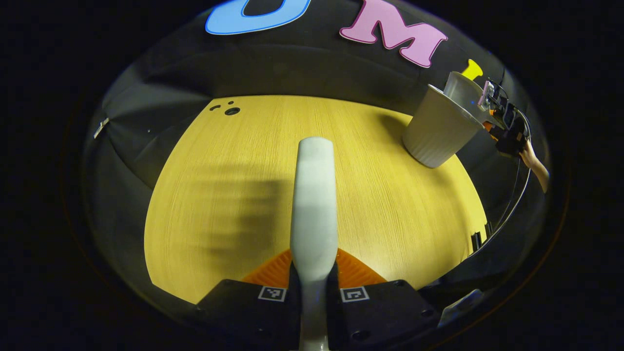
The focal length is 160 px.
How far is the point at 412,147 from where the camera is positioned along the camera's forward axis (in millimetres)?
398

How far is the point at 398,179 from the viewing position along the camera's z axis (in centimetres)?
35.5

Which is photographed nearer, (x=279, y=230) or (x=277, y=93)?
(x=279, y=230)

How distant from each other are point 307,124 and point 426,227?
451mm

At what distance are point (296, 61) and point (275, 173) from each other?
1.330 ft

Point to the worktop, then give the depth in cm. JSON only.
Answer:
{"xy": [234, 195], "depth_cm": 28.1}

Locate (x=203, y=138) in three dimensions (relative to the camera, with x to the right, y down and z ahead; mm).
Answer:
(-308, -131, 354)

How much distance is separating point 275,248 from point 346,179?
217 mm

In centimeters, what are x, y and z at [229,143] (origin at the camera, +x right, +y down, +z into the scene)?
(-21.1, -10.4, 35.4)

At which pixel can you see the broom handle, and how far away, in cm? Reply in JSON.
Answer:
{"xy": [314, 204], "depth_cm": 11.7}

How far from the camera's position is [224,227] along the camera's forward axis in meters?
0.242

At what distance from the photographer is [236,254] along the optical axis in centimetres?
21.9

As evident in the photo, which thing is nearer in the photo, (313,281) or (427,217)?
(313,281)

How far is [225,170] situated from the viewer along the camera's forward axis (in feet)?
1.013

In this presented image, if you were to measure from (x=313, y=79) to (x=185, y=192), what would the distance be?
540 mm

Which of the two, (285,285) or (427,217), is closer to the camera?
(285,285)

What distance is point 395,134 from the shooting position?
1.524 feet

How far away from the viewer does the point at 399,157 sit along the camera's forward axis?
40.0 centimetres

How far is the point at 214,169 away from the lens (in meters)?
0.305
